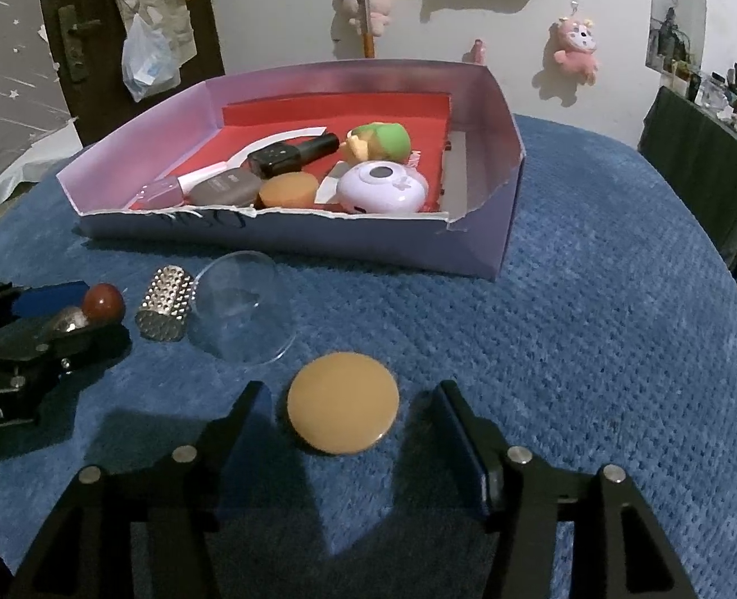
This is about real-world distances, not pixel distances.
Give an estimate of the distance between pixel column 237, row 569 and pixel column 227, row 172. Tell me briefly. Straight line: 23.9 centimetres.
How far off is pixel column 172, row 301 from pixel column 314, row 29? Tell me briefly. Roughly 136.9 centimetres.
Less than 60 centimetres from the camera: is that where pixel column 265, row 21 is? no
